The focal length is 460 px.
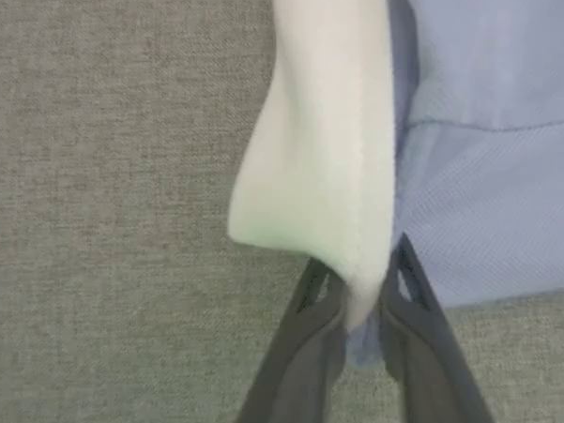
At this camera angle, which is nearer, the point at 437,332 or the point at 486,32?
the point at 437,332

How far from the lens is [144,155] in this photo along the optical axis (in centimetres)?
13.6

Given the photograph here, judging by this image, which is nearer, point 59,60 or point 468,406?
point 468,406

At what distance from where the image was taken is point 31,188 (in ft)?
0.456

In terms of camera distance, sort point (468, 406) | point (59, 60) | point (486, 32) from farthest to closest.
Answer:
point (59, 60), point (486, 32), point (468, 406)

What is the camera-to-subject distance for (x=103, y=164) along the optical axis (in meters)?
0.137

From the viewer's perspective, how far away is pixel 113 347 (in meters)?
0.132

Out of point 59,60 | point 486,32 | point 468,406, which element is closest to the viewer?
point 468,406

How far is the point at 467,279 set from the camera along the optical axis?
0.378ft

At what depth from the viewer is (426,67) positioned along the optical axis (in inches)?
4.57

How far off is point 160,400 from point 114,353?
18mm

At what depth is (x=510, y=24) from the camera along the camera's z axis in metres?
0.121

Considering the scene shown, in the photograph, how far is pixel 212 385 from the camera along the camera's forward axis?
0.422 feet

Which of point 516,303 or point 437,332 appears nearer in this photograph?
point 437,332

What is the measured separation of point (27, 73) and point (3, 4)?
2.5 cm

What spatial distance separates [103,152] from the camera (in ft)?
0.452

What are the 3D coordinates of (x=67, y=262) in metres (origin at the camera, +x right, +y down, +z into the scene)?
(-0.059, 0.014, 0.136)

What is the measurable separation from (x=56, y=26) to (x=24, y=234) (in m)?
0.062

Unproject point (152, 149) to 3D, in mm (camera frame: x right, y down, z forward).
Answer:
(-36, -18, 136)

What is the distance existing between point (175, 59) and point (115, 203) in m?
0.045

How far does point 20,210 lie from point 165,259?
0.044 m

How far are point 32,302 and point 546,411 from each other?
0.147m

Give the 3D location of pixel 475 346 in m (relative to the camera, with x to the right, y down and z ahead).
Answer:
(0.054, 0.038, 0.121)
